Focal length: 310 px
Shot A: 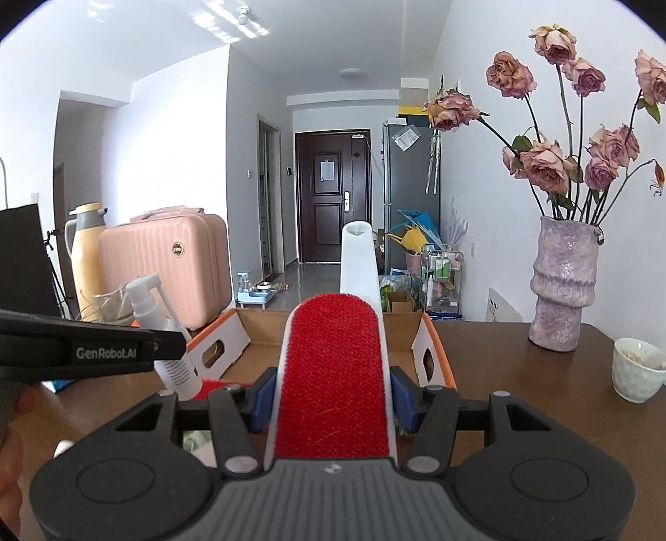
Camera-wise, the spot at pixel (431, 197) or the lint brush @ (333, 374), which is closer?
The lint brush @ (333, 374).
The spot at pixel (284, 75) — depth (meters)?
3.14 m.
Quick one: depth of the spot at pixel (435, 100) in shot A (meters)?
0.35 m.
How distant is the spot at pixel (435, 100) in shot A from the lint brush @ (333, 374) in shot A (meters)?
0.40 m.
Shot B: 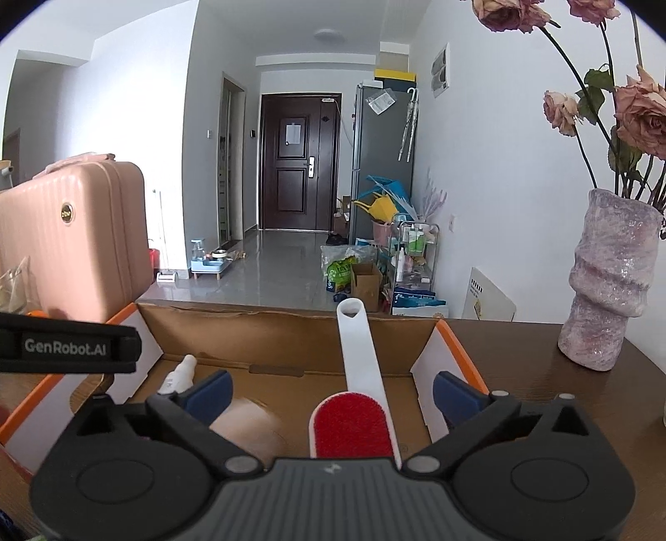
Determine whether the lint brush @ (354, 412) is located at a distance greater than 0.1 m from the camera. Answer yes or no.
Yes.
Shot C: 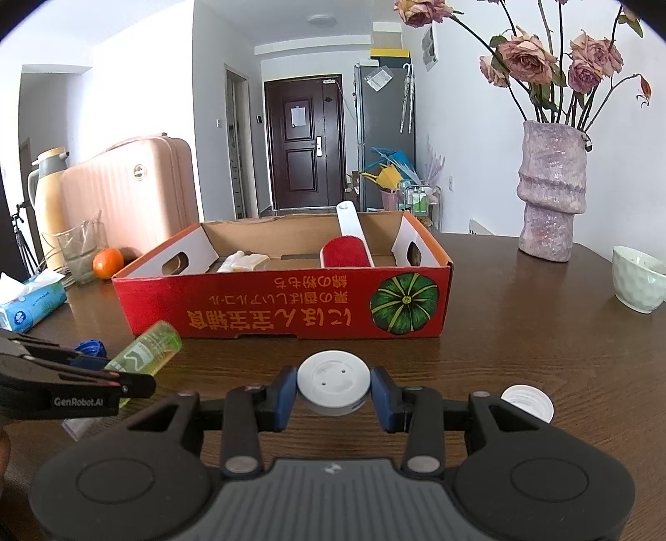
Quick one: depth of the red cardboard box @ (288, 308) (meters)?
0.26 m.
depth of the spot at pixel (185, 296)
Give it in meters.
0.26 m.
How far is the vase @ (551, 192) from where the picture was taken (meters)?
0.39 m.
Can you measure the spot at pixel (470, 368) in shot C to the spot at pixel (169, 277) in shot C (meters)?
0.27 m.
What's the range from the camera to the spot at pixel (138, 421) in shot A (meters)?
0.07 m.
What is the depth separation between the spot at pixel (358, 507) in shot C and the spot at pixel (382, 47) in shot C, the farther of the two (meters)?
2.63 m.
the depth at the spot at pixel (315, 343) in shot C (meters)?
0.28 m.
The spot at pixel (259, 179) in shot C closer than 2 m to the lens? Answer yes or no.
No.
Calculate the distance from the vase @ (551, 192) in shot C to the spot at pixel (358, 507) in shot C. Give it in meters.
0.53 m.
